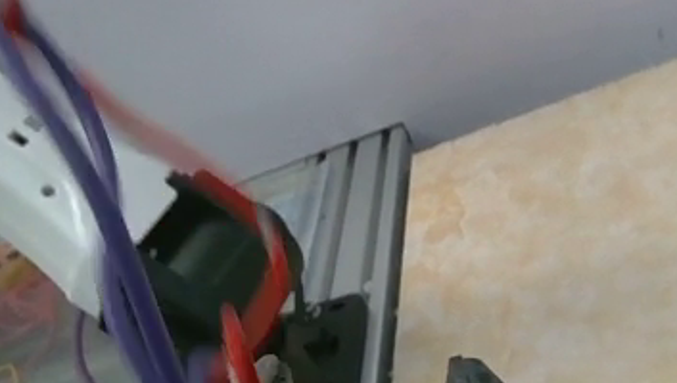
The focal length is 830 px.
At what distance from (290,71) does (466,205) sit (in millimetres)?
205

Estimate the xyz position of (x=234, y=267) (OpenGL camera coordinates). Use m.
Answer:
(-0.045, -0.034, -0.369)

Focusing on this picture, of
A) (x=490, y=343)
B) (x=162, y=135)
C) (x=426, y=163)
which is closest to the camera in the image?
(x=490, y=343)

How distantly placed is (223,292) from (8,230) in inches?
3.79

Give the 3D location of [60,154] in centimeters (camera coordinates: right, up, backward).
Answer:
(-11.9, 1.5, -36.6)

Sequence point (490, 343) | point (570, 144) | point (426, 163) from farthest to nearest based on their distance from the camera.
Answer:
point (426, 163) → point (570, 144) → point (490, 343)

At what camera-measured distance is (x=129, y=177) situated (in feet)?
1.227

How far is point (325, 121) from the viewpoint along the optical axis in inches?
27.57

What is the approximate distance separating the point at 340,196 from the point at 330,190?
0.015m

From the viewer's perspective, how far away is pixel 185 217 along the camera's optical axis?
1.233ft

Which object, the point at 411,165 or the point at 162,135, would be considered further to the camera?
the point at 162,135

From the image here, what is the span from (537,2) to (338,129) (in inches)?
7.55

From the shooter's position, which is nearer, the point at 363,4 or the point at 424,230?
the point at 424,230

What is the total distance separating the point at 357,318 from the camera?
0.498m

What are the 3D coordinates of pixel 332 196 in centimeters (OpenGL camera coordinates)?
(-0.4, -0.4, -65.0)

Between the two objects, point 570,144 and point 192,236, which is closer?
point 192,236

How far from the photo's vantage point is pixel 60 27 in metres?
0.685

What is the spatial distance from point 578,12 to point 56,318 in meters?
0.478

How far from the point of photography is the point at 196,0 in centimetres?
65.7

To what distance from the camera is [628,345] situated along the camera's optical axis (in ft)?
1.282

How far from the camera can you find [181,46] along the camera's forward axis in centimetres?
67.9

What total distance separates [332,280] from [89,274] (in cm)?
22.7

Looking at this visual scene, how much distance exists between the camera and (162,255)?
0.367 meters
